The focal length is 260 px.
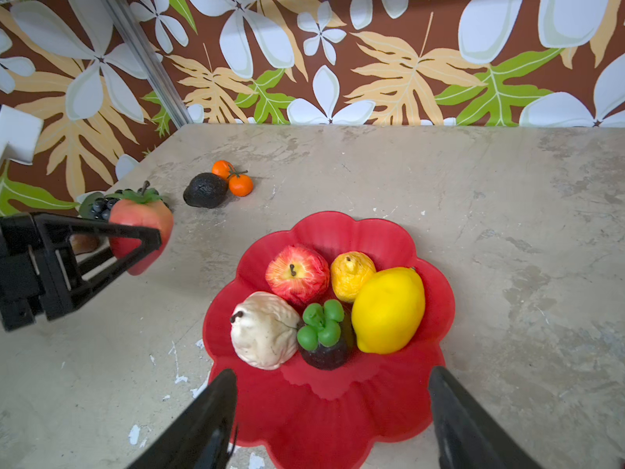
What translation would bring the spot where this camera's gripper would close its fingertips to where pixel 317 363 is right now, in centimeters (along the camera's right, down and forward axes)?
(0.0, 6.4, 15.6)

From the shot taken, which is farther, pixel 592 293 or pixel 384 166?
pixel 384 166

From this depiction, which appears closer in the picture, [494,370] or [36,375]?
[494,370]

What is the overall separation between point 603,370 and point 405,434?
0.20 meters

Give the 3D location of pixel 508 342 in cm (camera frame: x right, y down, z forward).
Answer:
(19.6, 10.1, 24.9)

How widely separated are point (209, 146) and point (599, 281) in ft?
2.42

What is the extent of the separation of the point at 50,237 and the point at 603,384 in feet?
1.47

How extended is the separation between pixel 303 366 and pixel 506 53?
0.54m

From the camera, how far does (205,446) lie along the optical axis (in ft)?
0.25

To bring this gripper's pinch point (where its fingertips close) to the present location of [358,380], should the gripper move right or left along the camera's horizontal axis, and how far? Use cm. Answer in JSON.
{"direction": "right", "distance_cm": 4.1}

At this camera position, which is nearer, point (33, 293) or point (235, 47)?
point (33, 293)

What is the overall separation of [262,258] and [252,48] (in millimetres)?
491

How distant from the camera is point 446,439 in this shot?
67 mm

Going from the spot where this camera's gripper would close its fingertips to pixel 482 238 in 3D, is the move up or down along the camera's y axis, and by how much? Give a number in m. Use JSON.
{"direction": "up", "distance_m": 0.045}

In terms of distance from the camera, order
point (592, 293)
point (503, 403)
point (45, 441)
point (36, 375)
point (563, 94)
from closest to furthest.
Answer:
point (503, 403), point (592, 293), point (45, 441), point (36, 375), point (563, 94)

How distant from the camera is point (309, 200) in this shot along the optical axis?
454 millimetres

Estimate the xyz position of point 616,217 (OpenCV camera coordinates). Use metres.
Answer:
(0.377, -0.019, 0.297)

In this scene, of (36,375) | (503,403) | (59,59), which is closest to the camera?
(503,403)

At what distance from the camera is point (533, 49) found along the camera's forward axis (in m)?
0.39

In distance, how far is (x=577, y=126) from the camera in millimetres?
436

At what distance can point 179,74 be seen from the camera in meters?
0.73

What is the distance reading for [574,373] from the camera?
0.22 m

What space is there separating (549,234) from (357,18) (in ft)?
1.49

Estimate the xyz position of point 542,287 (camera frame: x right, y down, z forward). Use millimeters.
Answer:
(254, 54, 272)

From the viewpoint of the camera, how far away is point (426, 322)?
0.25m

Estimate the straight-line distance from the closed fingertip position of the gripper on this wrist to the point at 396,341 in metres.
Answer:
0.17

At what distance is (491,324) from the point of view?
0.26 meters
